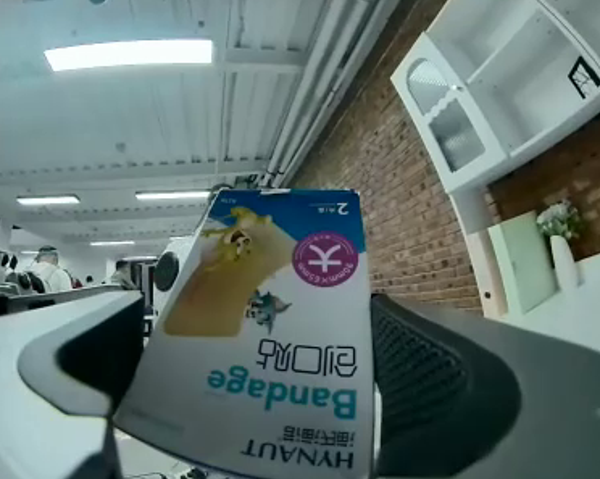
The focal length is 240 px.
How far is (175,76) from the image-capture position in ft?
5.959

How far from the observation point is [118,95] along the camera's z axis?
1.769m

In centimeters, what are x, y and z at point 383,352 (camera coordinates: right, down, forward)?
(2.8, 3.8, 8.2)

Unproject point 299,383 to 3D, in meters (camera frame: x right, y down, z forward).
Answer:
(0.001, 0.045, 0.075)

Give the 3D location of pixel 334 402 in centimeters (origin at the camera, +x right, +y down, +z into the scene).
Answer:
(1.2, 5.0, 7.2)

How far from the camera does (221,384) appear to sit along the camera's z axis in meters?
0.072

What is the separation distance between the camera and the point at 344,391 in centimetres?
7.4

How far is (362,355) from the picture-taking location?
0.081 m

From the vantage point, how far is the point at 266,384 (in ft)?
0.242

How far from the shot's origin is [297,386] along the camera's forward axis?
7.4 cm

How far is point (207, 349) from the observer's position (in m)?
0.078

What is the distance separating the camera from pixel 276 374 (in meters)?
0.076
